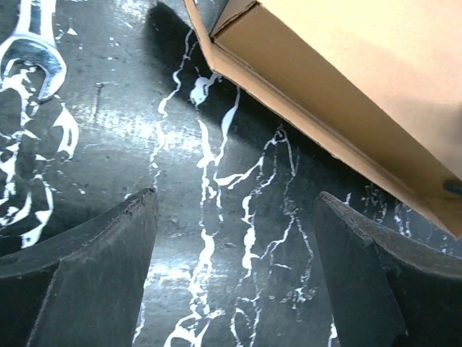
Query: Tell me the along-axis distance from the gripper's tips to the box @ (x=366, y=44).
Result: Approximately 0.123 m.
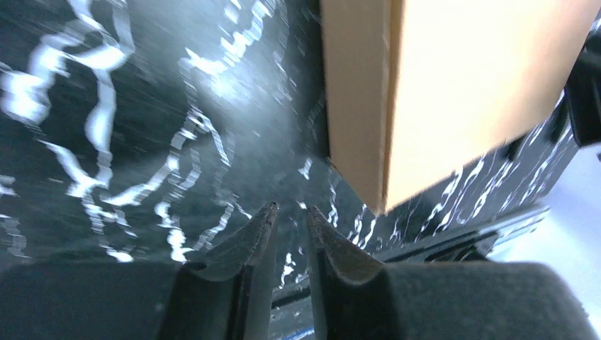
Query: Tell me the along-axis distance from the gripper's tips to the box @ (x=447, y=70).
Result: Approximately 0.055 m.
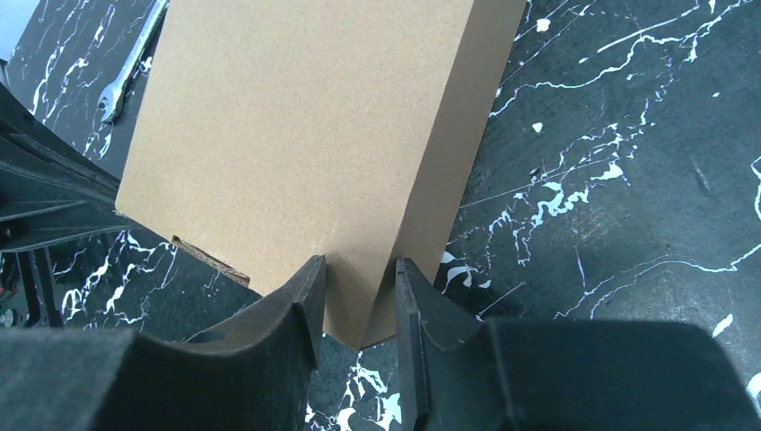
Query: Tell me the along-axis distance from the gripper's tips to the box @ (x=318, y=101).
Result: Approximately 0.058 m.
